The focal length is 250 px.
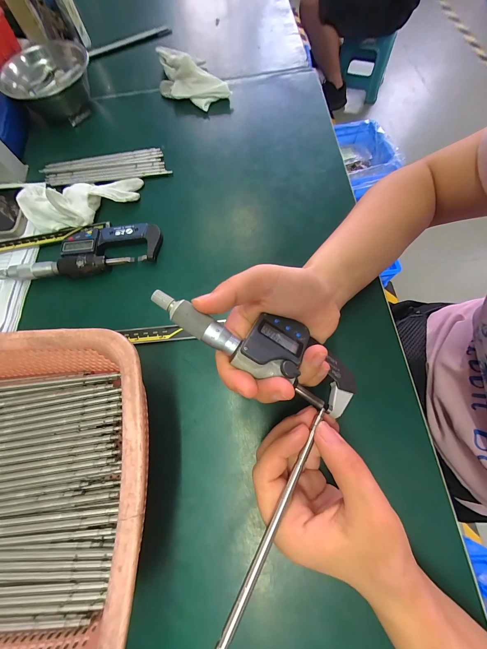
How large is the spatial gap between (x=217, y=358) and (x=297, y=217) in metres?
0.209

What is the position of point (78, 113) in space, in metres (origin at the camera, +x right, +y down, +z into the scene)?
(-0.241, -0.309, 0.363)

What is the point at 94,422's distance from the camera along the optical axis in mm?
216

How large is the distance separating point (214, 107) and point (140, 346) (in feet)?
1.186

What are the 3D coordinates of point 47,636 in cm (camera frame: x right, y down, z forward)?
(-13.4, 21.3, 16.9)

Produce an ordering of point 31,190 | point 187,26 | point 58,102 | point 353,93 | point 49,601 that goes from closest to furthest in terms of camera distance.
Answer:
point 49,601 → point 31,190 → point 58,102 → point 187,26 → point 353,93

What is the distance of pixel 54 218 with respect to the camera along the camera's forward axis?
29.8 centimetres

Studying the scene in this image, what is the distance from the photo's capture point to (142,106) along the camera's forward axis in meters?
0.384

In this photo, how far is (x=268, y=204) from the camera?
0.310 metres

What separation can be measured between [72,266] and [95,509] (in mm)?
235

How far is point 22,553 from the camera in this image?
0.191 meters

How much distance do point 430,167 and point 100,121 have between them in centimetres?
44.9

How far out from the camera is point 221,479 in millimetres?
216

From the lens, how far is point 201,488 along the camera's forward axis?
8.50 inches

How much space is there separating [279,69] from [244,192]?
0.235 m

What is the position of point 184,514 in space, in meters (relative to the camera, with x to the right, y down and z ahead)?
(-0.050, 0.161, 0.210)

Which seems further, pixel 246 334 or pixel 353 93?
pixel 353 93

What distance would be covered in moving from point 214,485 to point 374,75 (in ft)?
6.187

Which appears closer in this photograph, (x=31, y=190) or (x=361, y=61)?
(x=31, y=190)

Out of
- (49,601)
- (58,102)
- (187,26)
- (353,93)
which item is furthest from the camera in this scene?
(353,93)

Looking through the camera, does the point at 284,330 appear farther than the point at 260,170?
No

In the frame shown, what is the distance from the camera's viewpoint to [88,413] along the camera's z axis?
0.219 m

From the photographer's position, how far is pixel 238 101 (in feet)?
1.186
